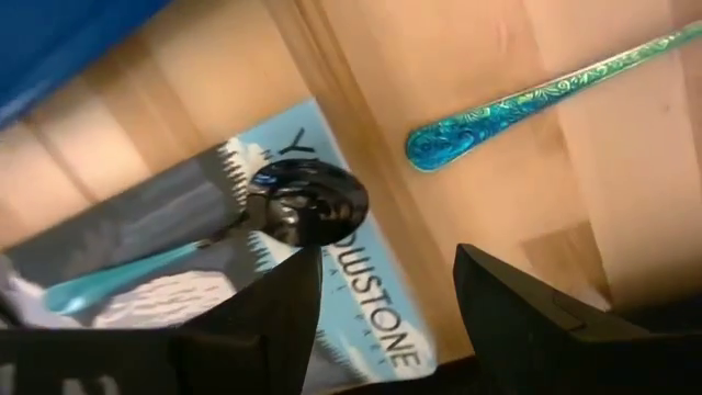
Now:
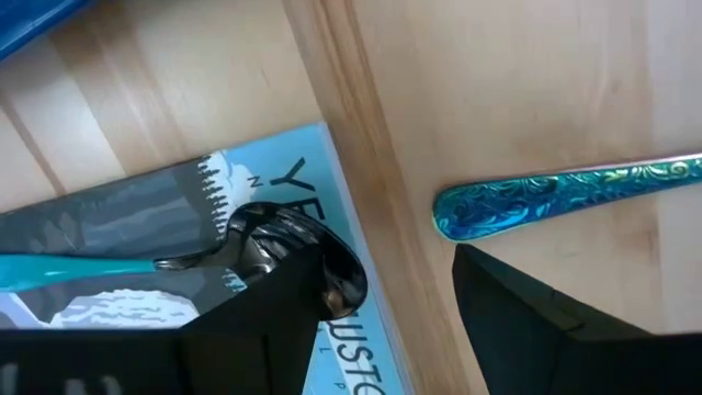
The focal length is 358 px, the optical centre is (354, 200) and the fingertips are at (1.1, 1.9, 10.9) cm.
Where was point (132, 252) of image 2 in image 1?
[166, 241]
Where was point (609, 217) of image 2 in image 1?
[529, 130]
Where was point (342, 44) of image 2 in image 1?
[320, 38]
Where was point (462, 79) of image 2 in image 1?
[409, 46]
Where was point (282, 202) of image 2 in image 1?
[298, 158]
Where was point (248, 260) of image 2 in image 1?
[273, 218]
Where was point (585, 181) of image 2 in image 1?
[507, 107]
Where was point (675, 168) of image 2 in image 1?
[561, 85]
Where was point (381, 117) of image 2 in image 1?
[355, 86]
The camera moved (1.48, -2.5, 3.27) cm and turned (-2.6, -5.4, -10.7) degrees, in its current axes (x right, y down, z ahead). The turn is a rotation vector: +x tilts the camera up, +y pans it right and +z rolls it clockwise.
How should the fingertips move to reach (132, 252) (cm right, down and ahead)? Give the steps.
Same point in image 1: (166, 241)
Lens distortion: small
With the camera's turn undone = (166, 241) rotated by (2.6, 5.4, 10.7) degrees = (205, 192)
Parallax in x = 205 - 132 = 73 px
Pixels from centre = 205 - 354 = -149 px
Depth = (focal length × move right - pixels from centre × move ahead) / parallax = (358 × 1.48 - (-149) × 3.27) / 73 = (529.84 - (-487.23)) / 73 = 1017.07 / 73 = 13.9 cm
Right of the camera = (x - centre x) × depth / focal length = (132 - 354) × 13.9 / 358 = -8.6 cm
Down from the camera = (y - centre y) × depth / focal length = (252 - 200) × 13.9 / 358 = 2.0 cm
Offset = (right, down, depth) - fingertips = (-8.6, 2.0, 13.9) - (1.1, 1.9, 10.9) = (-9.7, 0.1, 3.0) cm
Would closing now pinch that exact spot? no
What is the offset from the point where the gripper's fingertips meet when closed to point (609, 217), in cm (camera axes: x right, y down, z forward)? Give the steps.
Same point in image 1: (529, 130)
Lens distortion: small
With the camera's turn undone = (529, 130) rotated by (2.6, 5.4, 10.7) degrees = (587, 148)
Parallax in y = 148 - 217 = -69 px
Pixels from centre = 148 - 200 = -52 px
Depth = (focal length × move down - pixels from centre × move ahead) / parallax = (358 × (-2.5) - (-52) × 3.27) / (-69) = (-895 - (-170.04)) / (-69) = -724.96 / (-69) = 10.5 cm
Right of the camera = (x - centre x) × depth / focal length = (609 - 354) × 10.5 / 358 = 7.5 cm
Down from the camera = (y - centre y) × depth / focal length = (217 - 200) × 10.5 / 358 = 0.5 cm
Offset = (right, down, depth) - fingertips = (7.5, 0.5, 10.5) - (1.1, 1.9, 10.9) = (6.4, -1.4, -0.4) cm
Would closing now pinch that exact spot? no
